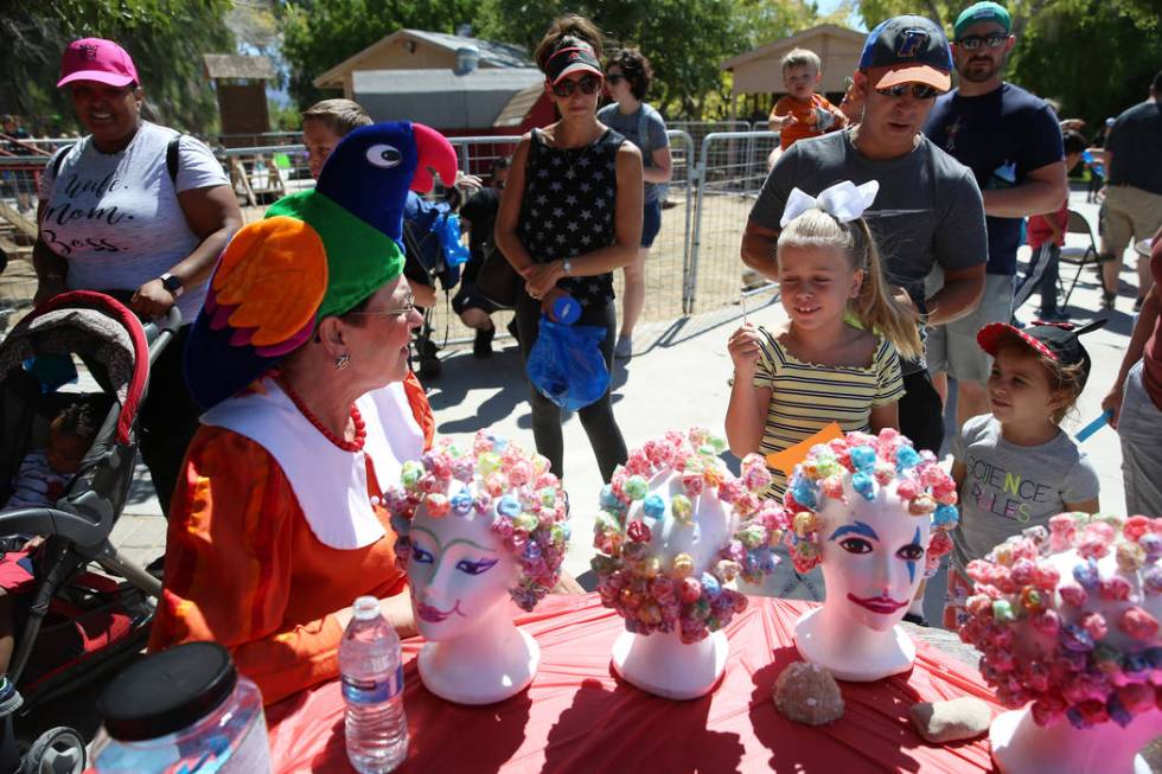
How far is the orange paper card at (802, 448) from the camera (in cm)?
184.9
